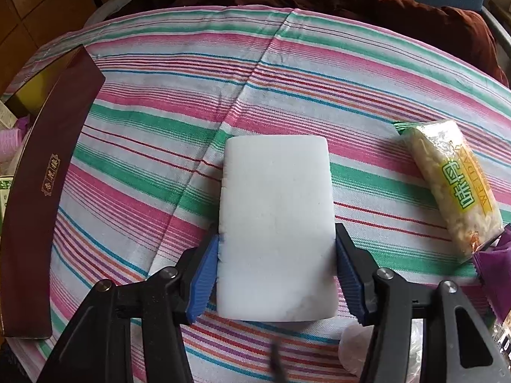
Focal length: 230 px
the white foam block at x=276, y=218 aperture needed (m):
0.059
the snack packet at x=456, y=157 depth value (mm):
128
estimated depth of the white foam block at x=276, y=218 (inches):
4.5
